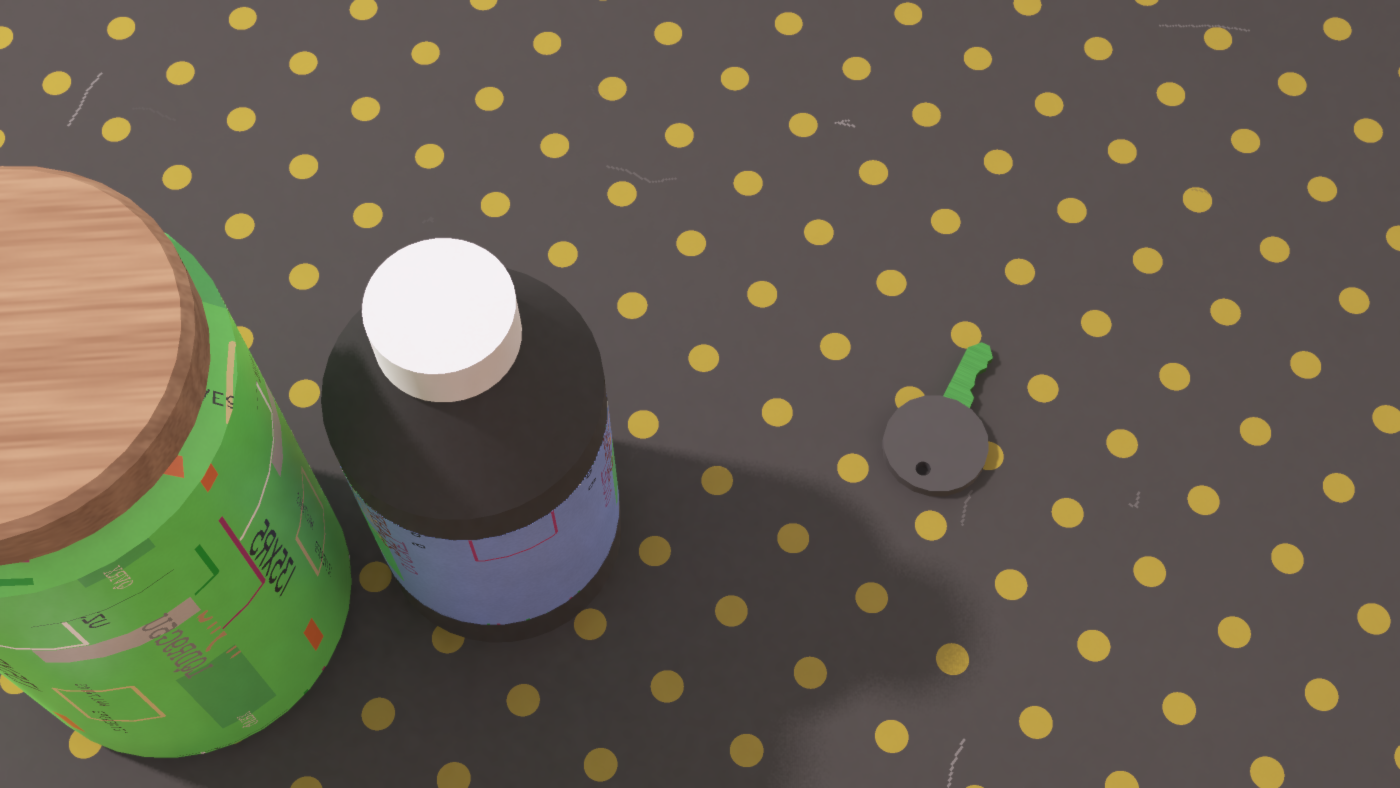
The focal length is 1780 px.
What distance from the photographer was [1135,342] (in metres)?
0.482

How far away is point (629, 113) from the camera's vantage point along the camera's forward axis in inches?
20.24

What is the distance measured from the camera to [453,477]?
1.194ft

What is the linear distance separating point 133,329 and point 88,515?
3.4 centimetres

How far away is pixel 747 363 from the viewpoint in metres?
0.480

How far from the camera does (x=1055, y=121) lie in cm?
51.2

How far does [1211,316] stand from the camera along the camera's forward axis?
0.486 meters

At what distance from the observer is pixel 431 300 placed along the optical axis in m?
0.348

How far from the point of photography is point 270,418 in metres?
0.367

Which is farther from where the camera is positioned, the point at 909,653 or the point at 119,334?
the point at 909,653

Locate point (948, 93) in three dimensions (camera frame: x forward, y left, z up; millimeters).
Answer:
(517, -72, 87)

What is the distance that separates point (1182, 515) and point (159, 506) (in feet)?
0.861

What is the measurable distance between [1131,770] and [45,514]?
0.860 feet

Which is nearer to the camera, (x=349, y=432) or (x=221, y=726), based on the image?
(x=349, y=432)

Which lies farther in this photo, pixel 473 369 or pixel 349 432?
pixel 349 432

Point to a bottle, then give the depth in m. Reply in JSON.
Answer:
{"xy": [477, 441], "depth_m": 0.360}

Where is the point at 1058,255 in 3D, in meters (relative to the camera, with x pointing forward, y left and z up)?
(0.494, -0.100, 0.038)

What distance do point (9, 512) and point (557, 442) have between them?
0.363 ft
